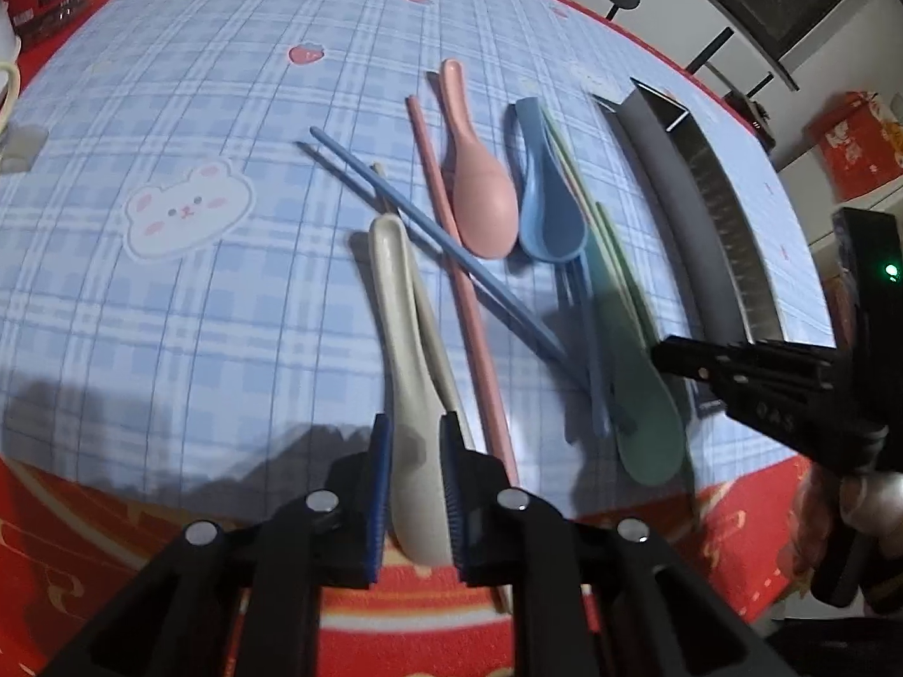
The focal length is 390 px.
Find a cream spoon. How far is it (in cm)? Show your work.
Location: (400, 329)
Edges: (387, 392), (455, 387)
Size in the image = sqrt((455 - 387)^2 + (392 - 387)^2) = 68 px
Real size ≈ 2.8 cm
Distance = focal length * real size / size in the image = 390 * 2.8 / 68 = 16.1 cm
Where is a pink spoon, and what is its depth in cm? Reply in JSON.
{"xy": [479, 190], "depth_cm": 18.7}
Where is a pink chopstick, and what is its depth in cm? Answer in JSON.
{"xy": [460, 277], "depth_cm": 18.1}
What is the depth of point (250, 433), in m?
0.139
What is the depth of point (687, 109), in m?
0.281
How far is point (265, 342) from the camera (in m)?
0.151
